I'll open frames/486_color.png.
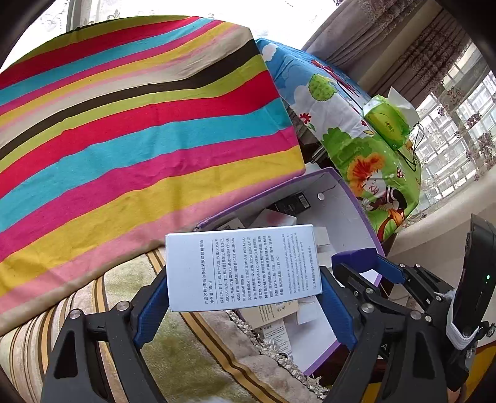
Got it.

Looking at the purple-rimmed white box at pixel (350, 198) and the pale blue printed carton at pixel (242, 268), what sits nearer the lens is the pale blue printed carton.
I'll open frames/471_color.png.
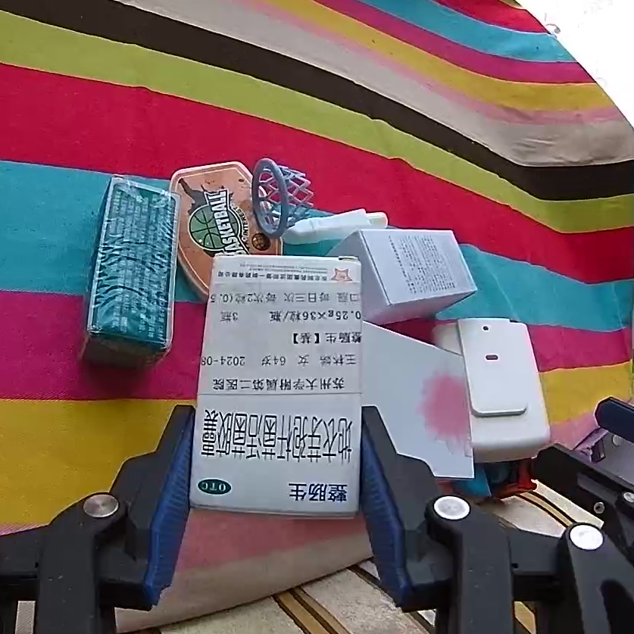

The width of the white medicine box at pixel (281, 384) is 0.04 m.
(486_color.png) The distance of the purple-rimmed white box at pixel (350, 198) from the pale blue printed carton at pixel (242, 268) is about 0.34 m.
